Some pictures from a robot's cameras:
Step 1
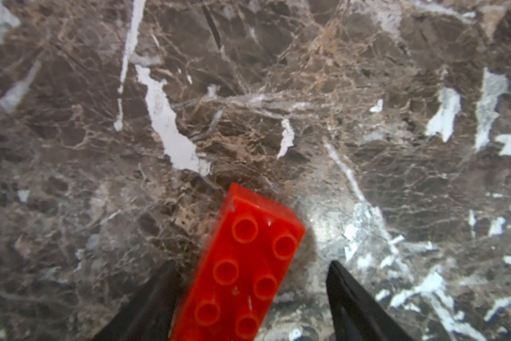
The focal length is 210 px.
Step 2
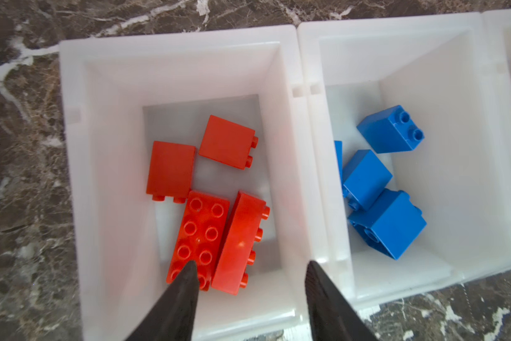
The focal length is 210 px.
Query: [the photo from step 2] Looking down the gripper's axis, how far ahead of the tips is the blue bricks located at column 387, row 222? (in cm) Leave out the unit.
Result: 6.0
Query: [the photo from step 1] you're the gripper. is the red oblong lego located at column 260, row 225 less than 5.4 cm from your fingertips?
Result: Yes.
